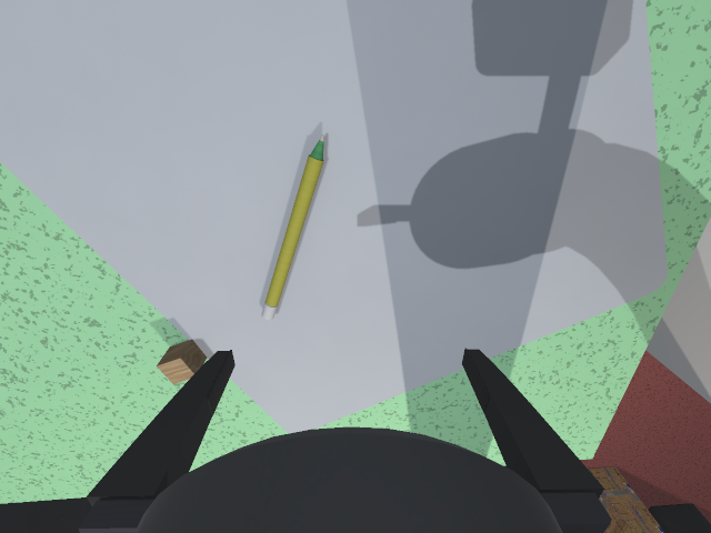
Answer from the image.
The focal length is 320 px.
How far above or below the gripper's pointing line is the block near x=181, y=361 in the wrist camera image?
A) up: 9 cm
B) down: 9 cm
=> B
How far above or below the gripper's pointing line is the pen near x=294, y=228 in the wrist camera image? No need to be exact.
=> Up: 1 cm.
How far above or below the gripper's pointing line is point x=566, y=361 in the wrist camera image?
A) up: 13 cm
B) down: 13 cm
=> B
How far above or below the gripper's pointing line is point x=137, y=77 in the wrist camera image?
A) down: 10 cm
B) up: 10 cm
=> B
Is point x=78, y=241 less than 29 cm from the gripper's fingertips?
A) No
B) Yes
=> B
